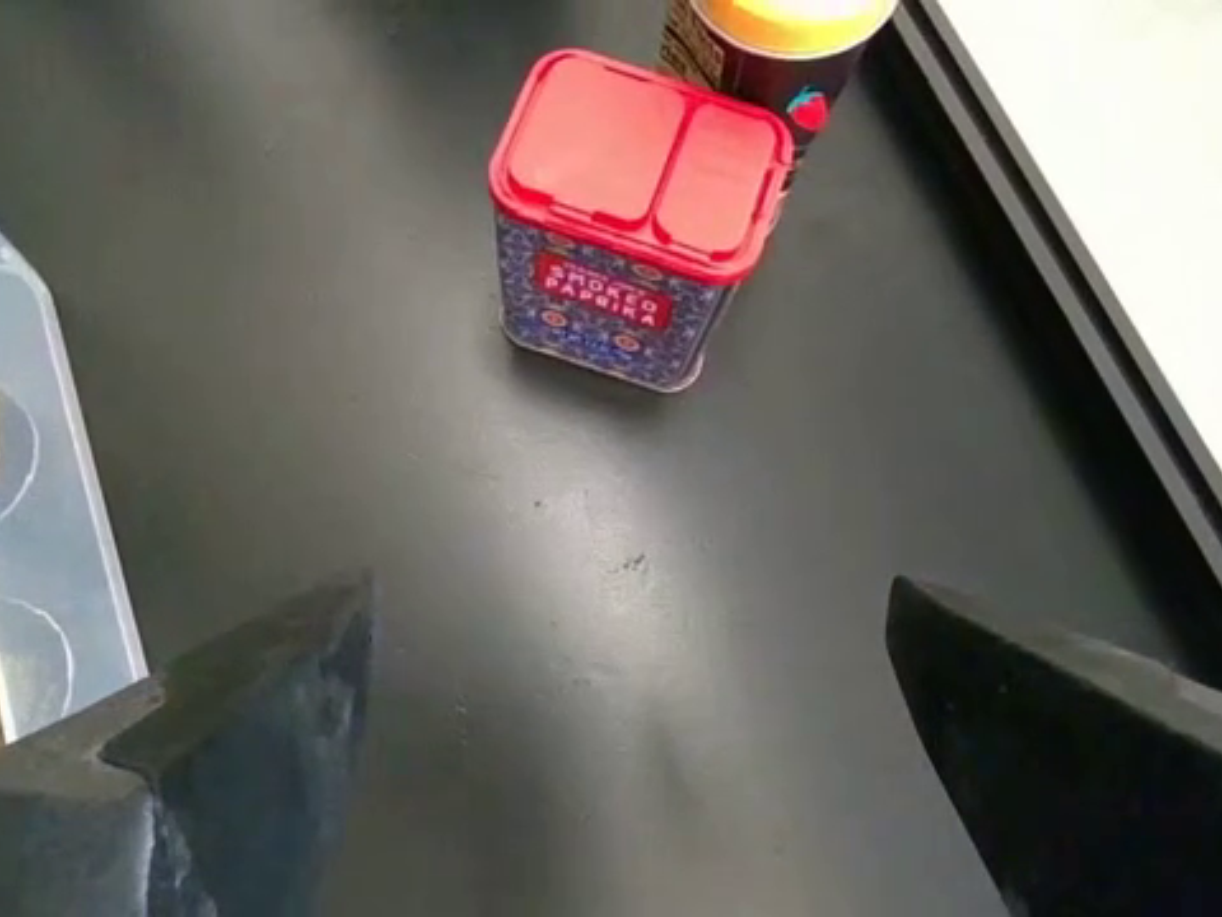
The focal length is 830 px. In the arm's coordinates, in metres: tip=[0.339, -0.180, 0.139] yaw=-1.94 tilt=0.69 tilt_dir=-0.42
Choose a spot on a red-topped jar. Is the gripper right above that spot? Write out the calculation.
Red-topped jar: at (632, 227)
Where the gripper would land: (575, 682)
Offset right in the picture ~ 0.008 m
Offset up in the picture ~ 0.094 m
Picture right, in the arm's axes = (cos(yaw), sin(yaw)) = (cos(-1.94), sin(-1.94)) = (-0.361, -0.933)
Picture up, in the arm's axes = (-sin(yaw), cos(yaw)) = (0.933, -0.361)
Move = offset right * picture right + offset up * picture up = 0.008 * (-0.361, -0.933) + 0.094 * (0.933, -0.361) = (0.085, -0.041) m
Goal = tip + move = (0.339, -0.180) + (0.085, -0.041) = (0.424, -0.221) m
Length of the move = sqrt(0.085**2 + (-0.041)**2) = 0.094 m
Lined up (within 0.02 m)? 0.094 >= 0.02, so no
